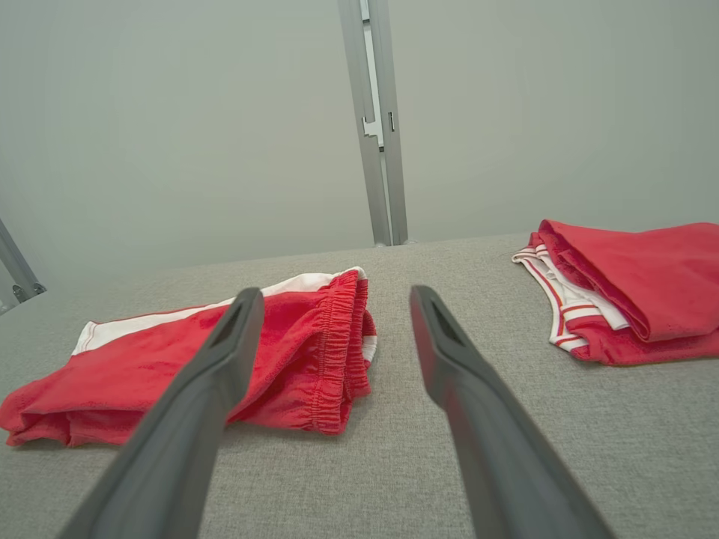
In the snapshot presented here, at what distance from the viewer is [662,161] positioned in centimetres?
69.8

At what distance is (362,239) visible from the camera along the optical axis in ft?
2.706

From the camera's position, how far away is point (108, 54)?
0.672 m

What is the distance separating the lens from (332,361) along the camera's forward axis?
23.2 centimetres

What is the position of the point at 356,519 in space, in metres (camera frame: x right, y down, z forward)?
(-0.002, 0.138, 0.203)

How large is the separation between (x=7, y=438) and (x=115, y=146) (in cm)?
68.2

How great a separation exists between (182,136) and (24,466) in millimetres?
663

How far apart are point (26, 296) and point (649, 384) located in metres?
1.299

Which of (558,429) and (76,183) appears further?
(76,183)

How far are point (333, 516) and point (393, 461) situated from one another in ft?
0.153

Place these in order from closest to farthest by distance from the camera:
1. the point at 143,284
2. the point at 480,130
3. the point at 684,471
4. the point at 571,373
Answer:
1. the point at 684,471
2. the point at 571,373
3. the point at 143,284
4. the point at 480,130

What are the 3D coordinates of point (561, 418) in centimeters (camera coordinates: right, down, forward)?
(12.4, 9.2, 23.8)

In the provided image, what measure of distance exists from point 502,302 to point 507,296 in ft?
0.039

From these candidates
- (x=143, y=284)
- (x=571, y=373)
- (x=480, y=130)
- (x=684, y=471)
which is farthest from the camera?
(x=480, y=130)

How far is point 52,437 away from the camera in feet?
0.832

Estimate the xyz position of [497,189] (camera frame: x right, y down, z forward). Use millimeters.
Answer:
(269, -157, 748)

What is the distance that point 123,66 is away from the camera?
2.239ft

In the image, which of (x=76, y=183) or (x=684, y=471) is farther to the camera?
(x=76, y=183)

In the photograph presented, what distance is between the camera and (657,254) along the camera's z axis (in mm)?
322

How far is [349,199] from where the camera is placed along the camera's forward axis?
783 mm

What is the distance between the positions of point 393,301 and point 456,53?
1.647ft

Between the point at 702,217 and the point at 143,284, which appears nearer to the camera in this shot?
the point at 143,284

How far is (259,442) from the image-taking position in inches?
9.76
